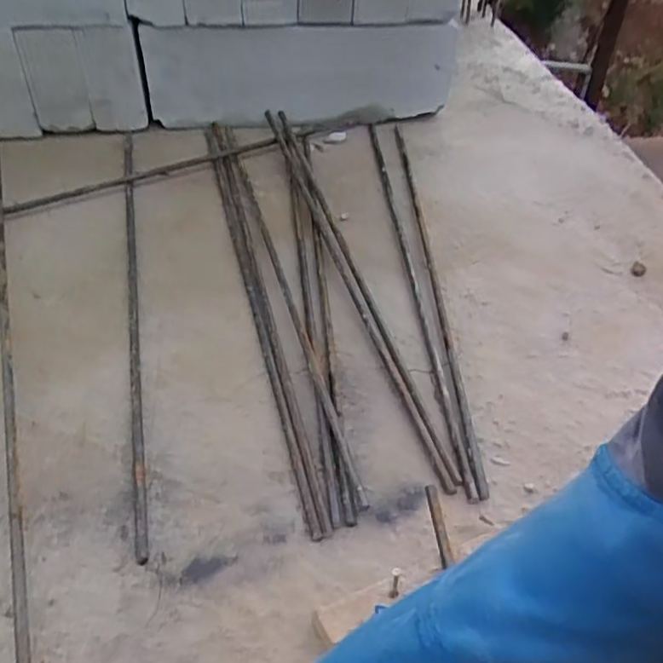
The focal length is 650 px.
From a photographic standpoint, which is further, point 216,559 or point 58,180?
point 58,180

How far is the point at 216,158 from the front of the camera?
4.008ft

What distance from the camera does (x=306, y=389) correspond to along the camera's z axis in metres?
0.814

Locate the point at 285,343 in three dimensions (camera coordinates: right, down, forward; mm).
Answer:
(-61, 17, 875)

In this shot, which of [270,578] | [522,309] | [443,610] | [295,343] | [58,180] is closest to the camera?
[443,610]

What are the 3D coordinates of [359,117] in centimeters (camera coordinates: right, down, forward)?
(5.5, -42.7, 129.7)

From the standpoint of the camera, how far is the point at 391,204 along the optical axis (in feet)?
3.684

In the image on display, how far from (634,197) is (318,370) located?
74.0 centimetres

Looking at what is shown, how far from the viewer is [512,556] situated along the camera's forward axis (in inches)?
12.38

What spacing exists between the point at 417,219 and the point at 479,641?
84.8cm

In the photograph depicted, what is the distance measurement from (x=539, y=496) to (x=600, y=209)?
644 mm

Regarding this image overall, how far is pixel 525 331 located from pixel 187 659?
0.616 metres

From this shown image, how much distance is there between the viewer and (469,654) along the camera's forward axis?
30.4 cm

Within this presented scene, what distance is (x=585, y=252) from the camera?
1070 millimetres

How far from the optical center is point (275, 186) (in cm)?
117.6

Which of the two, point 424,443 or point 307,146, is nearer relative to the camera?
point 424,443

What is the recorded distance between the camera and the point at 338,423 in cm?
75.4

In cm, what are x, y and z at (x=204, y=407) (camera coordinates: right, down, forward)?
(-15.6, 9.3, 79.5)

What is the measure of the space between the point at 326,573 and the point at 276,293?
0.416 metres

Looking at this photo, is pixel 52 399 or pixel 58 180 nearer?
pixel 52 399

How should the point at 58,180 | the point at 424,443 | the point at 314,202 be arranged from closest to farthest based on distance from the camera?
the point at 424,443 → the point at 314,202 → the point at 58,180

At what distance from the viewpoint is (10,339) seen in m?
0.837

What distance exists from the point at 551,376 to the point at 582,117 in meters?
0.801
